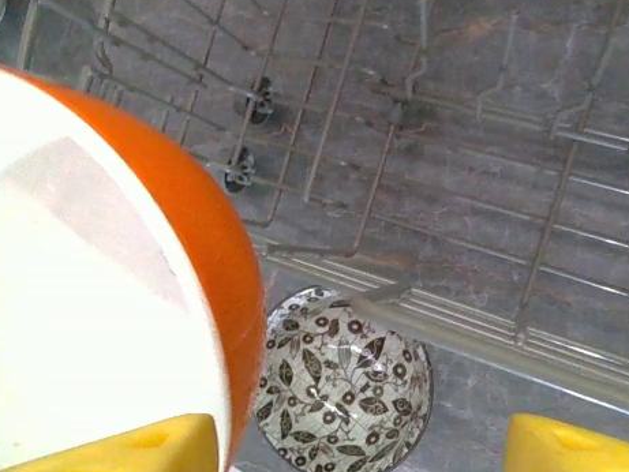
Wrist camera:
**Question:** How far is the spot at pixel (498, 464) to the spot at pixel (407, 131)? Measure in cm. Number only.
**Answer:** 22.8

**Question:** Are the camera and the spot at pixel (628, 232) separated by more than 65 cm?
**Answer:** no

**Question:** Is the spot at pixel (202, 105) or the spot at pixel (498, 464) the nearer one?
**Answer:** spot at pixel (498, 464)

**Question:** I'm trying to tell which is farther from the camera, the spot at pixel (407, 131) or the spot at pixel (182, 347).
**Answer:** spot at pixel (407, 131)

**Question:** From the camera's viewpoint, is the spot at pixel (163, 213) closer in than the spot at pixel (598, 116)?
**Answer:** yes

